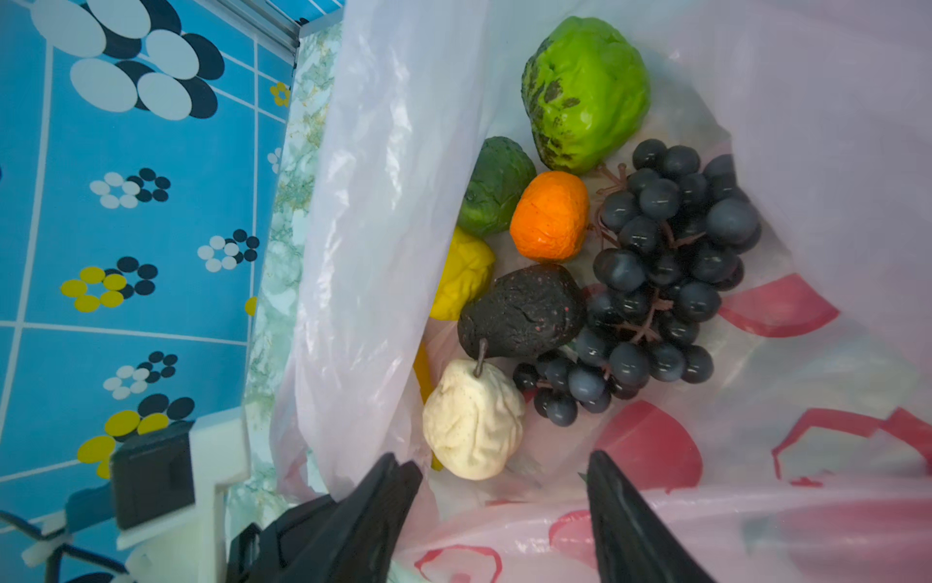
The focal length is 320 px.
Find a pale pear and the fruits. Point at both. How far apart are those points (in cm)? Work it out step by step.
Pale pear: at (472, 419), depth: about 17.3 cm
Fruits: at (549, 216), depth: about 17.7 cm
Difference in the image plane: about 10.9 cm
Depth difference = 17.7 - 17.3 = 0.4 cm
Straight-line distance = sqrt(difference in the image plane^2 + depth difference^2) = sqrt(10.9^2 + 0.4^2) = 10.9 cm
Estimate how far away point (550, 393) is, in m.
0.197
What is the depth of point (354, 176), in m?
0.104
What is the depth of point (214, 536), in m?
0.152
